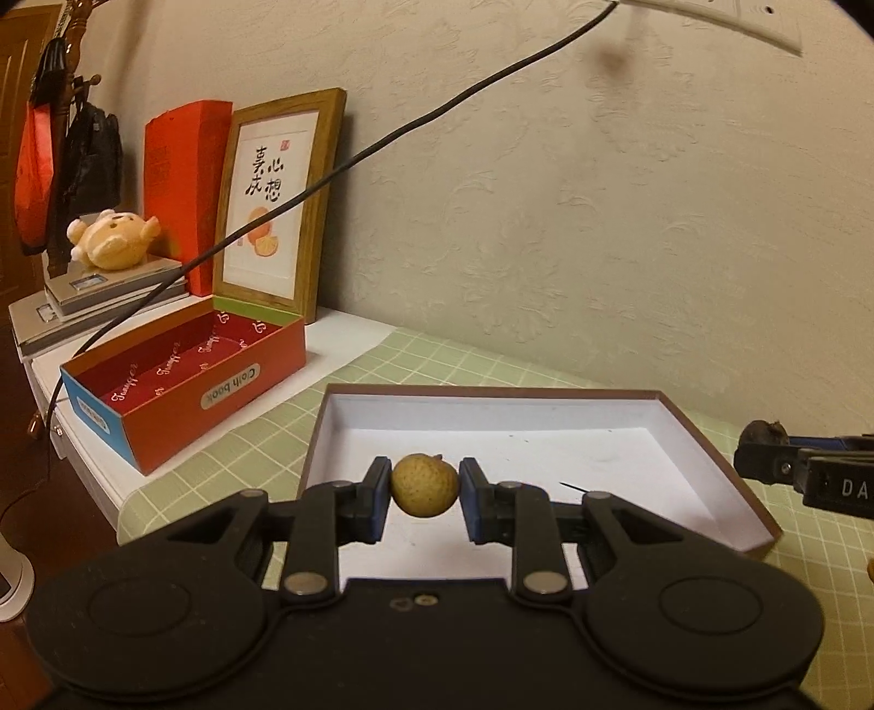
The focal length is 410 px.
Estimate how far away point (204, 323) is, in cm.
48.5
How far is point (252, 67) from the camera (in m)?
0.540
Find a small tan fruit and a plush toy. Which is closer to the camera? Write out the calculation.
Small tan fruit: at (423, 481), depth ~ 13.4 cm
Plush toy: at (116, 242), depth ~ 54.6 cm
Comparison: 13.4 < 54.6
Closer to the camera: small tan fruit
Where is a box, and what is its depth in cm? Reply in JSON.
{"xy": [629, 444], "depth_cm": 36.1}
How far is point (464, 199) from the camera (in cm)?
48.8
